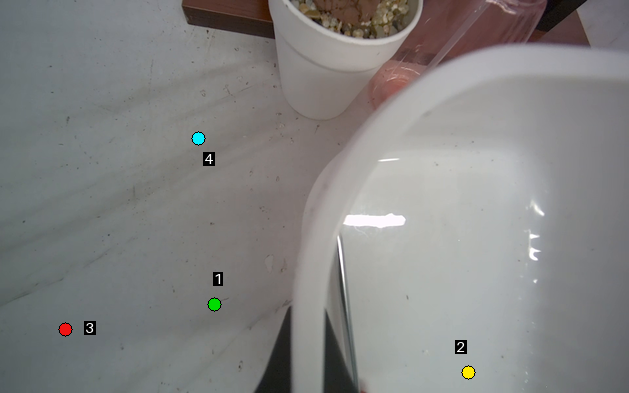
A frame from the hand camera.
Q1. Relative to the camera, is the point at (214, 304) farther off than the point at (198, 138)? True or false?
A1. false

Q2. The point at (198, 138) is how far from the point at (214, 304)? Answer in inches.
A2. In the real scene, the point at (214, 304) and the point at (198, 138) are separated by 4.8 inches, point to point.

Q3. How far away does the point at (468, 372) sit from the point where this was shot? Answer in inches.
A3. In camera coordinates, the point at (468, 372) has a depth of 4.9 inches.

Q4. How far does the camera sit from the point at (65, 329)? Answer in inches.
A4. The camera is separated from the point at (65, 329) by 5.3 inches.

